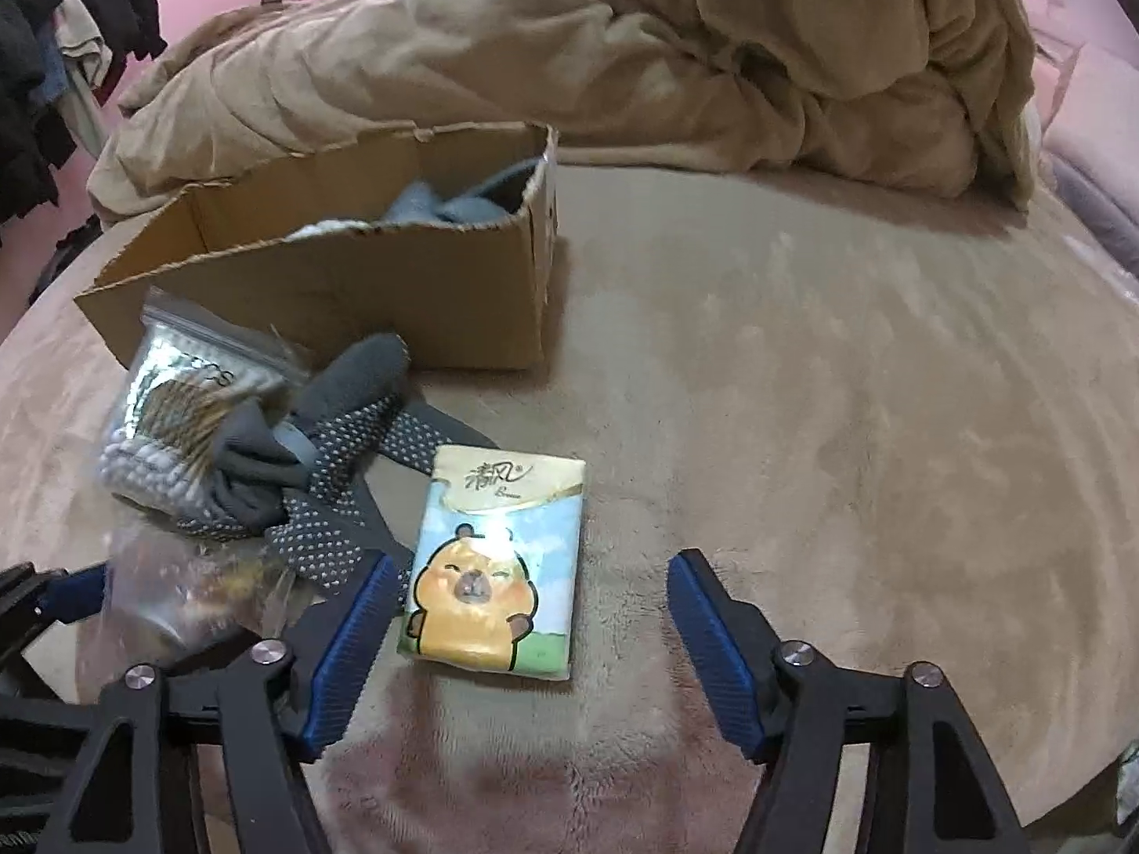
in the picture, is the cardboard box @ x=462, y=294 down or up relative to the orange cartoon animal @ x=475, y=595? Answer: up
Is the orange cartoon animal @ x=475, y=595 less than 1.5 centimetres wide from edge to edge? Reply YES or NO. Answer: NO
